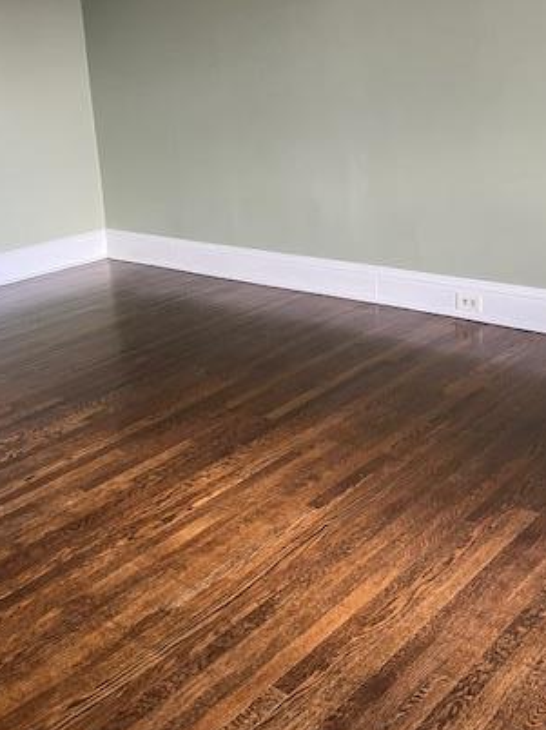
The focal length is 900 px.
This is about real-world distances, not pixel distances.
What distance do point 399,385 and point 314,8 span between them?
2.13m

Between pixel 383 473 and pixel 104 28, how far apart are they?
3.97 meters

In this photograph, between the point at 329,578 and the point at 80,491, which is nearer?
the point at 329,578

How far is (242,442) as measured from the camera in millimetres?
3302

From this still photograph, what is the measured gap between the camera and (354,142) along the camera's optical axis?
15.2 ft

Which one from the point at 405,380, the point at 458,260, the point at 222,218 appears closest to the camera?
the point at 405,380

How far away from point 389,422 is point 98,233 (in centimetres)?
342

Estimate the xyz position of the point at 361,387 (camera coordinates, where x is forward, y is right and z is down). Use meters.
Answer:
(3.73, 0.36, 0.09)

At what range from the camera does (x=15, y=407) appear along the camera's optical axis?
12.3 feet

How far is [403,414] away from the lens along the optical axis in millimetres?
3453

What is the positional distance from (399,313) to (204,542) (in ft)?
7.48

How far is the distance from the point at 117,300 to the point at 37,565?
109 inches

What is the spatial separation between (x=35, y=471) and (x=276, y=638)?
1.28 metres

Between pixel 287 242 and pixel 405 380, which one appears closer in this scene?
pixel 405 380

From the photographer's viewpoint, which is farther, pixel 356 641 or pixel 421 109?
pixel 421 109

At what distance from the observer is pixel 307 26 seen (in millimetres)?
4619

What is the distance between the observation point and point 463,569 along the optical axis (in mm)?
2494

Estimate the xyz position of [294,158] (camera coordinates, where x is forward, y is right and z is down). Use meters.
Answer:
(4.94, 0.12, -1.15)

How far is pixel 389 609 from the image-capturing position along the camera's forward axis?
92.3 inches

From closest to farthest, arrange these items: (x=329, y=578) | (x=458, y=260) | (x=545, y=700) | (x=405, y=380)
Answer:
(x=545, y=700) → (x=329, y=578) → (x=405, y=380) → (x=458, y=260)

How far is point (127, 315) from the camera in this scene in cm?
491

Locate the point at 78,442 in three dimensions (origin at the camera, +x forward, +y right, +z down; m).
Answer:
(3.38, -0.73, 0.29)

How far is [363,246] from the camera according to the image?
4786mm
